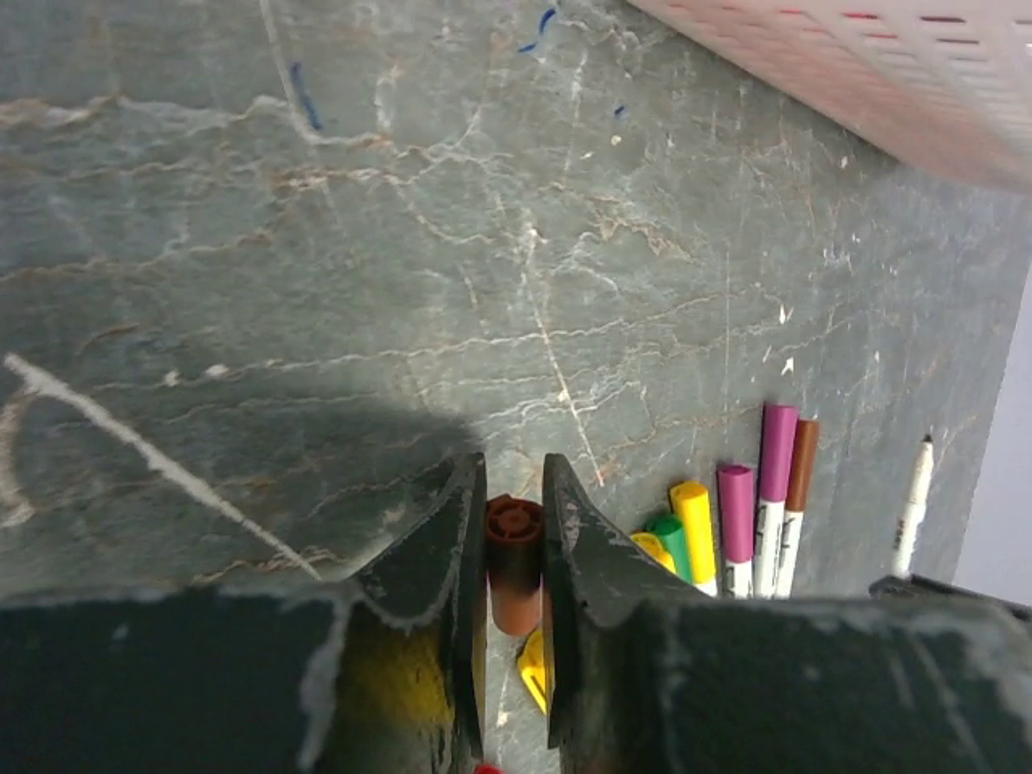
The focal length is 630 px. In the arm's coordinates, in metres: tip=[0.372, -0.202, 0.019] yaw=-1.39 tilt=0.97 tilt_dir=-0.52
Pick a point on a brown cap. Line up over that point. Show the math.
Brown cap: pixel (808, 431)
Going straight down, the gripper lands at: (492, 459)
Error right in the picture: about 0.169 m
Error up in the picture: about -0.025 m, after correcting for the viewing angle (in raw pixels, the point is above the landing spot)
Picture right, in the arm's axes = (cos(yaw), sin(yaw)) = (cos(-1.39), sin(-1.39)) = (0.180, -0.984)
Picture up, in the arm's axes = (-sin(yaw), cos(yaw)) = (0.984, 0.180)
Move = error right * picture right + error up * picture up = 0.169 * (0.180, -0.984) + (-0.025) * (0.984, 0.180) = (0.006, -0.171) m
New position = tip + move = (0.372, -0.202) + (0.006, -0.171) = (0.378, -0.373) m
Distance to move = sqrt(0.006^2 + (-0.171)^2) = 0.171 m
Lined up already (within 0.02 m)? 0.171 >= 0.02, so no
